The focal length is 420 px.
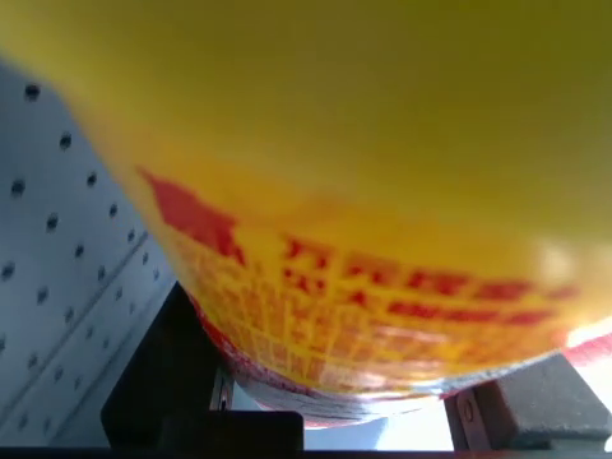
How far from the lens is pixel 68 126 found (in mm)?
157

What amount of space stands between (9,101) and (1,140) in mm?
13

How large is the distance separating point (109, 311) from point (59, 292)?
4.6cm

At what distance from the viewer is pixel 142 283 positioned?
0.819ft

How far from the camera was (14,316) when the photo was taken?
16.8 centimetres

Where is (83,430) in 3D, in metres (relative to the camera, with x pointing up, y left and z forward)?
(-0.114, 0.126, 0.232)

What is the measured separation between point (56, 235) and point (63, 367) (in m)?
0.081

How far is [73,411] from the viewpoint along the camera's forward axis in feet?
0.768

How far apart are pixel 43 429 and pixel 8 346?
0.072 m

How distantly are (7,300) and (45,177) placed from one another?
2.01 inches

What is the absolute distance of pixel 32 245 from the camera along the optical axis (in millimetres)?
163

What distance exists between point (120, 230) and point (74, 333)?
5.7cm

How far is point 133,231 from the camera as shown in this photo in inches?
8.68

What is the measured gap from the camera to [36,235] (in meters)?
0.162

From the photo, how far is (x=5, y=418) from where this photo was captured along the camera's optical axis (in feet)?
0.609

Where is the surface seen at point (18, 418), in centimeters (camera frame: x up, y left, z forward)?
(-9.0, 13.6, 19.4)

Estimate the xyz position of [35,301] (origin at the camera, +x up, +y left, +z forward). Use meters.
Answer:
(-0.031, 0.115, 0.175)

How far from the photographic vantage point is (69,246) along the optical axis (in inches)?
7.15
